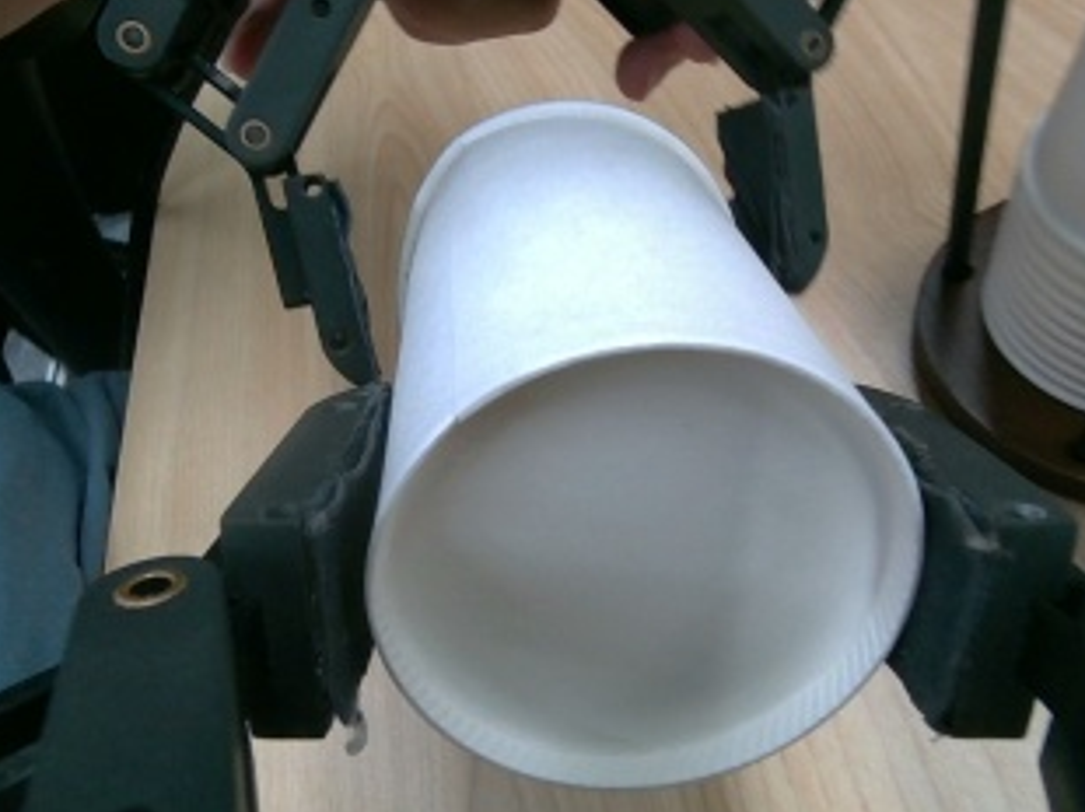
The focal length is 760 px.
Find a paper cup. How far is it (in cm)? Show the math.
Position in the image: (645, 551)
Opposite edges: (392, 422), (910, 482)
Span in the image = sqrt((910 - 392)^2 + (482 - 422)^2) = 521 px
Real span ≈ 4.9 cm
Distance from the camera = focal length * real span / span in the image = 760 * 4.9 / 521 = 7.1 cm
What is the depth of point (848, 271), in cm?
24.8
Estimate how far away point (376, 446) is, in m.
0.083
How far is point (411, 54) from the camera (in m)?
0.398
